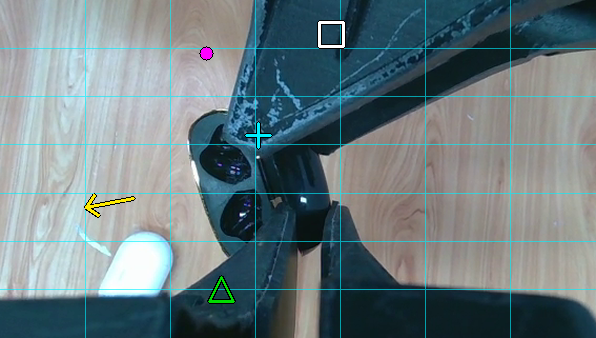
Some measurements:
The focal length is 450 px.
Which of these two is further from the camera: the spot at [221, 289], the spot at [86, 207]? the spot at [86, 207]
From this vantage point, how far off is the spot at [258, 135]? 11.0 cm
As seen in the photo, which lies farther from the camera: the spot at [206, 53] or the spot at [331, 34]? the spot at [206, 53]
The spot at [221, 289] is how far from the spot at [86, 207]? 30.4 cm
